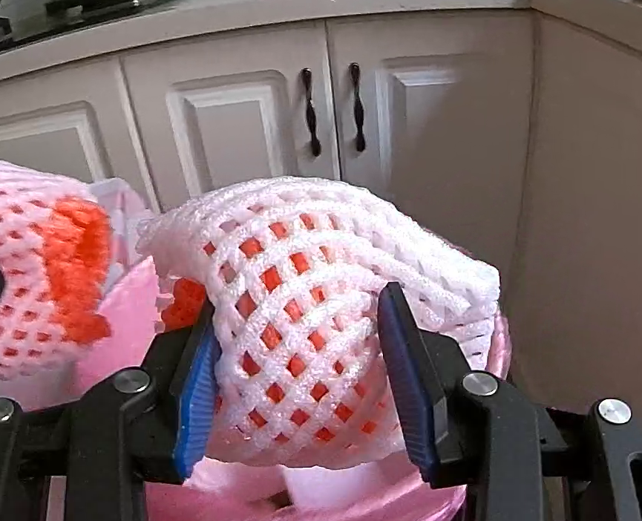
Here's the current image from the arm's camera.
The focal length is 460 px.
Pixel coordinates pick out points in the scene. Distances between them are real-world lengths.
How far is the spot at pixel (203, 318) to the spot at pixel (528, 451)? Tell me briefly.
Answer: About 0.075 m apart.
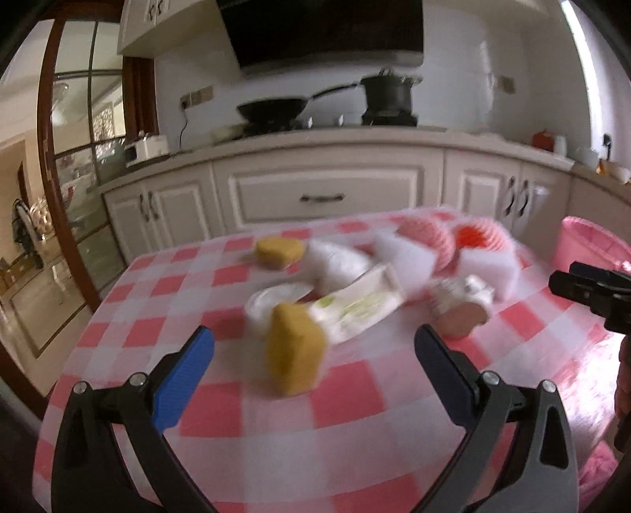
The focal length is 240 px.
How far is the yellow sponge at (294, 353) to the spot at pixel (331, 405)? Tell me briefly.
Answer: About 0.061 m apart.
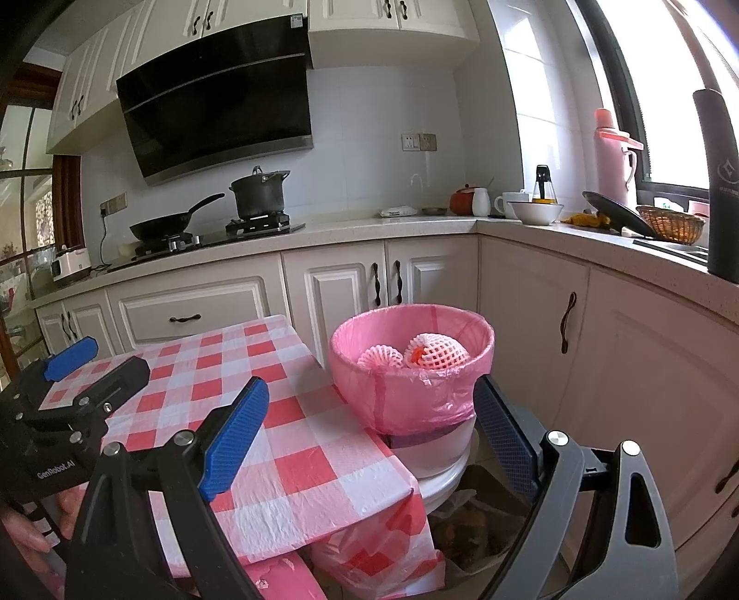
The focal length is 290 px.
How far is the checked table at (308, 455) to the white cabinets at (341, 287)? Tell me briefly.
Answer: About 0.586 m apart.
